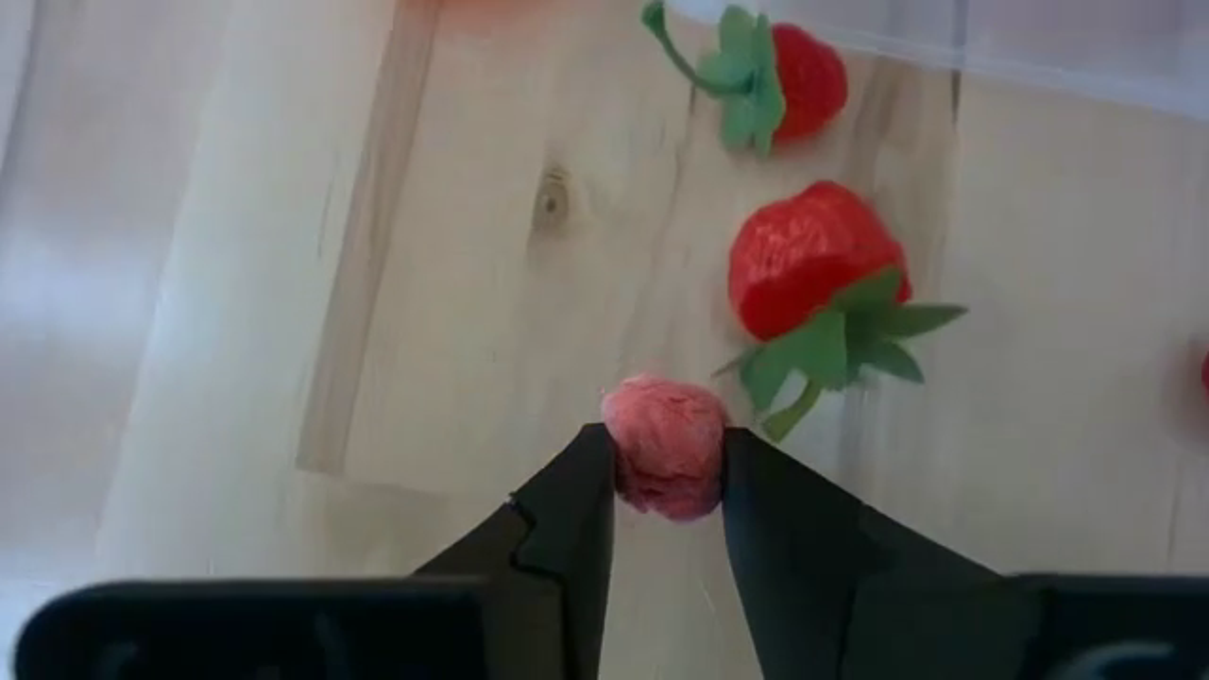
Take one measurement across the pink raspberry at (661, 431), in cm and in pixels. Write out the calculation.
Real size ≈ 2.2 cm
Opposite edges: (654, 510), (667, 381)
Size in pixels = sqrt((667 - 654)^2 + (510 - 381)^2) = 130 px
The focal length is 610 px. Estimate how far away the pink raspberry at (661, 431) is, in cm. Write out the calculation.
Depth = focal length * real size / size in pixels = 610 * 2.2 / 130 = 10.3 cm
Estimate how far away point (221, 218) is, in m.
0.15
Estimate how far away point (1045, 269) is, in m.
0.12
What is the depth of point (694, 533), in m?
0.12
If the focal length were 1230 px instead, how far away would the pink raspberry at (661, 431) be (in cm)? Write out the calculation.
Depth = focal length * real size / size in pixels = 1230 * 2.2 / 130 = 20.8 cm
